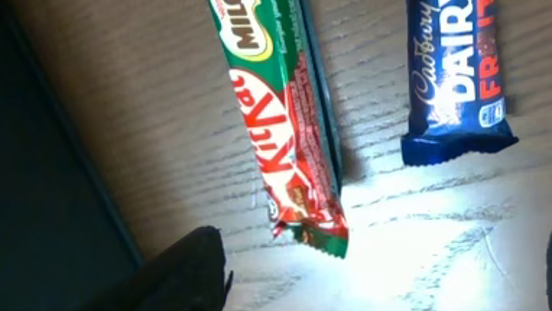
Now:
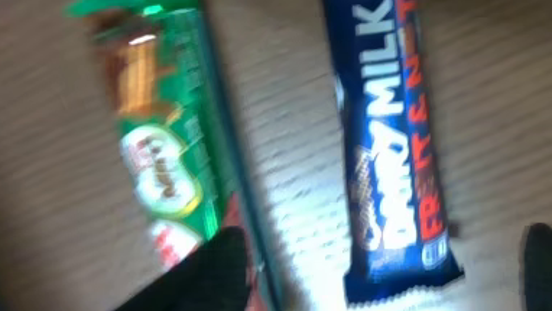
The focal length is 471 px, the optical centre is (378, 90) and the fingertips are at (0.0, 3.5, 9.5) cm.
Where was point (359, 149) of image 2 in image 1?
[423, 5]
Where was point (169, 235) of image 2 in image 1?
[246, 81]
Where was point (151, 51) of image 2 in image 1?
out of view
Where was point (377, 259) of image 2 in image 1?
[435, 118]
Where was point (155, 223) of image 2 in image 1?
[233, 68]
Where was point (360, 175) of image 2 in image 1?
[424, 31]
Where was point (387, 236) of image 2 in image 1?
[447, 94]
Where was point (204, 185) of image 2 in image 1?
[275, 38]
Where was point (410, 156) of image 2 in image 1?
[474, 12]
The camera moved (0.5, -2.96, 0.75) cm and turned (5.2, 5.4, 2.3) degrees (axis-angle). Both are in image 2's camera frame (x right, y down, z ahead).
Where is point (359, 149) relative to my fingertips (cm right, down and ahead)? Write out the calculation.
In image 1: (423, 5)
Lens distortion: small
Corrected for the turn = (423, 5) rotated by (-5.2, -5.4, -2.3) degrees = (376, 48)
Disparity in y = 48 - 149 = -101 px
Pixels from centre = 48 - 90 = -42 px
Depth = (focal length * move down - pixels from centre * move ahead) / disparity = (471 * (-2.96) - (-42) * 0.75) / (-101) = (-1394.16 - (-31.5)) / (-101) = -1362.66 / (-101) = 13.5 cm
Right of the camera = (x - centre x) * depth / focal length = (359 - 378) * 13.5 / 471 = -0.5 cm
Down from the camera = (y - centre y) * depth / focal length = (149 - 90) * 13.5 / 471 = 1.7 cm
Offset = (right, down, depth) - fingertips = (-0.5, 1.7, 13.5) - (0.0, 3.5, 9.5) = (-0.5, -1.8, 4.0) cm
Between the fingers? no
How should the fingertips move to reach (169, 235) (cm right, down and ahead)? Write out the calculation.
In image 1: (246, 81)
Lens distortion: small
Corrected for the turn = (246, 81) rotated by (-5.2, -5.4, -2.3) degrees = (197, 131)
Disparity in y = 131 - 235 = -104 px
Pixels from centre = 131 - 90 = 41 px
Depth = (focal length * move down - pixels from centre * move ahead) / disparity = (471 * (-2.96) - 41 * 0.75) / (-104) = (-1394.16 - 30.75) / (-104) = -1424.91 / (-104) = 13.7 cm
Right of the camera = (x - centre x) * depth / focal length = (169 - 378) * 13.7 / 471 = -6.1 cm
Down from the camera = (y - centre y) * depth / focal length = (235 - 90) * 13.7 / 471 = 4.2 cm
Offset = (right, down, depth) - fingertips = (-6.1, 4.2, 13.7) - (0.0, 3.5, 9.5) = (-6.1, 0.7, 4.2) cm
Between the fingers? no
